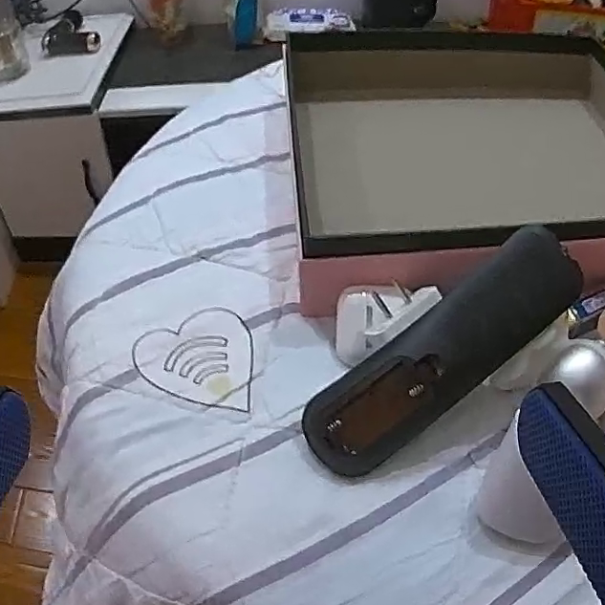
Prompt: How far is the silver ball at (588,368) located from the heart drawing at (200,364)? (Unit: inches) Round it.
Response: about 8 inches

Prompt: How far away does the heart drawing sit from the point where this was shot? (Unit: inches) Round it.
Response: about 12 inches

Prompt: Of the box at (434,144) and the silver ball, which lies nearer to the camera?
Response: the silver ball

